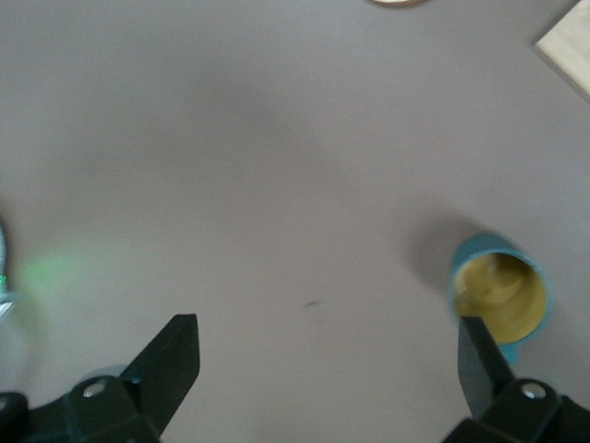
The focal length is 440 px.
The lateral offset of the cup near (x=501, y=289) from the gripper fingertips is 15.8cm right.
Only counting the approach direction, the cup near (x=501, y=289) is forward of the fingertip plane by 28.0cm.
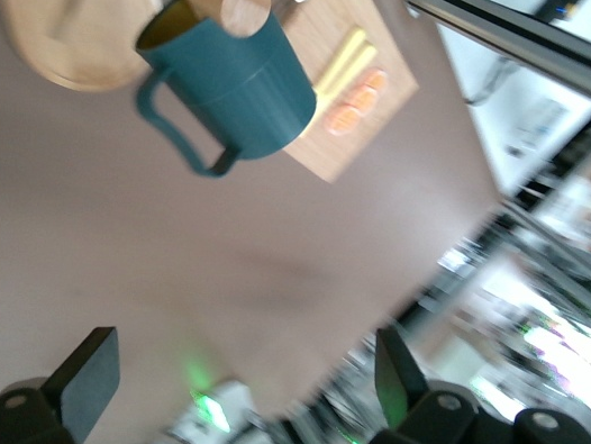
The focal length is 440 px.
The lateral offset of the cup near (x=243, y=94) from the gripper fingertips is 0.6cm left.
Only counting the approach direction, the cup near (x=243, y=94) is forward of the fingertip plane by 7.8cm.
